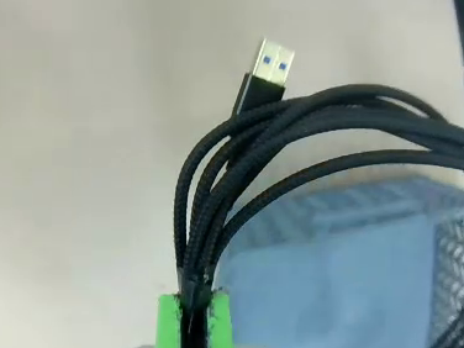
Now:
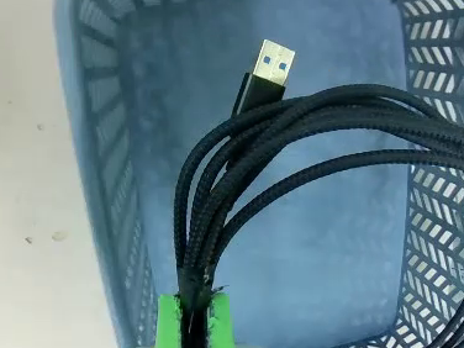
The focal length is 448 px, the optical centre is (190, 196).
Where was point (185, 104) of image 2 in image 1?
[271, 270]
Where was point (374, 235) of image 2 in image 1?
[404, 344]
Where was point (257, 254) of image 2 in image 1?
out of view
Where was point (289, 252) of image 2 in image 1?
out of view
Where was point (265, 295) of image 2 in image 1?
out of view
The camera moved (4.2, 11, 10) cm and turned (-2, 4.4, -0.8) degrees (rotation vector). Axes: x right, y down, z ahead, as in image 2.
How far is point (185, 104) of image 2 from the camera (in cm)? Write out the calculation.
Same point in image 1: (271, 270)
Lens distortion: small
With the camera's turn undone = (271, 270) rotated by (2, -4.4, 0.8) degrees = (235, 254)
Shift in y = 254 - 104 = 150 px
Pixels from centre = 254 - 196 = 58 px
Depth = (focal length · move down - pixels from centre · move ahead) / shift = (448 · 11 - 58 · 10) / 150 = (4928 - 580) / 150 = 4348 / 150 = 29.0 cm
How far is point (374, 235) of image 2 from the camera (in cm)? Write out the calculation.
Same point in image 1: (404, 344)
Lens distortion: too large to triangulate
Depth ≈ 32.4 cm
